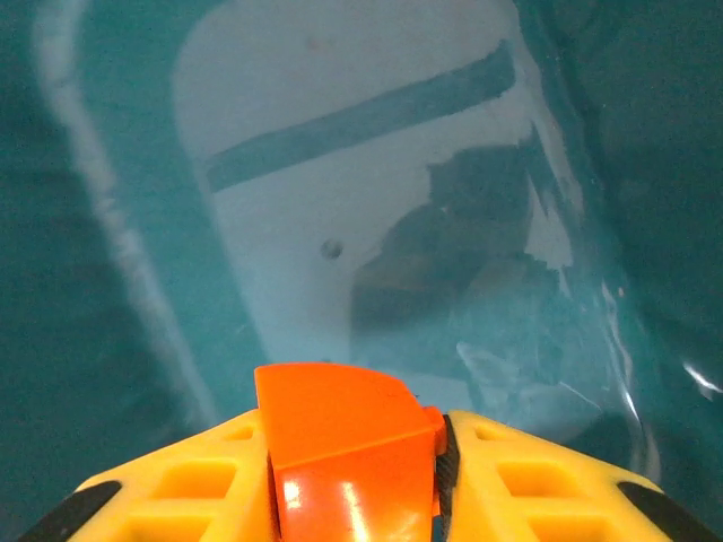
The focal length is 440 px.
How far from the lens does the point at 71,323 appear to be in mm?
128

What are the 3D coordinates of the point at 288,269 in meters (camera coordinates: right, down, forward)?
(-0.024, 0.001, 0.136)

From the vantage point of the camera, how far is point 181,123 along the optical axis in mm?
136

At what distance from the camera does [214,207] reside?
0.139 meters

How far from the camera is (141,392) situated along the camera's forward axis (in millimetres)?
139

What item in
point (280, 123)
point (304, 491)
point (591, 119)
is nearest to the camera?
point (304, 491)

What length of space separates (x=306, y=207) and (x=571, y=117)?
7.4cm

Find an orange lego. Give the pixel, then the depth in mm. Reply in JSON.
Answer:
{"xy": [345, 452], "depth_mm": 69}

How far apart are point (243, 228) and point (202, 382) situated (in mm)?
56

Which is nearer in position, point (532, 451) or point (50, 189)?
point (532, 451)

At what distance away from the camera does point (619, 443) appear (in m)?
0.119

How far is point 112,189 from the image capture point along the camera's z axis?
5.72 inches

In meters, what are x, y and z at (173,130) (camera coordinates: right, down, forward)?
(-0.060, -0.043, 0.137)

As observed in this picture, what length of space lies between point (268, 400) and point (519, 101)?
0.299 feet

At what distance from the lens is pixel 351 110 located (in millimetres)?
123

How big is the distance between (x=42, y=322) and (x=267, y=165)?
0.251 ft

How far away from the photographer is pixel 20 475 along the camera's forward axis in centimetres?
10.5

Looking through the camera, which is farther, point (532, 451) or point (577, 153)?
point (577, 153)
